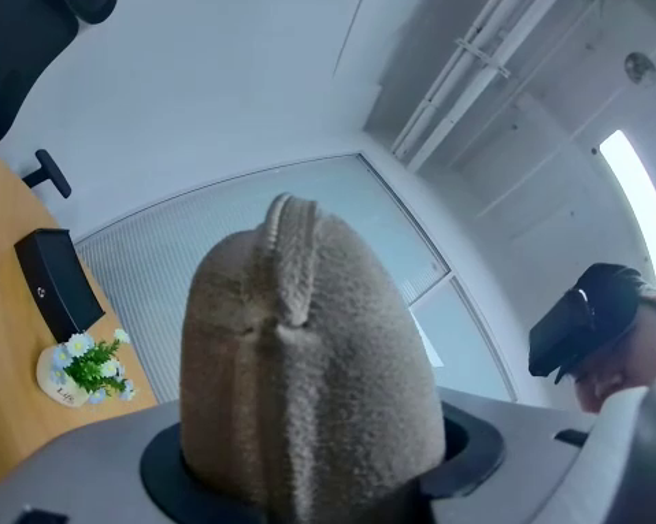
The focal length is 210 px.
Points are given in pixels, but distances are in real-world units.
Determine the distance from point (489, 359) to point (433, 263).
Answer: about 0.77 metres
the depth at point (322, 167)?
Answer: about 1.35 metres
Where along the depth axis is point (451, 156), counting from the camera?
Answer: about 1.77 metres
Could you figure out which of point (463, 130) and point (437, 320) is farther away?
Answer: point (463, 130)
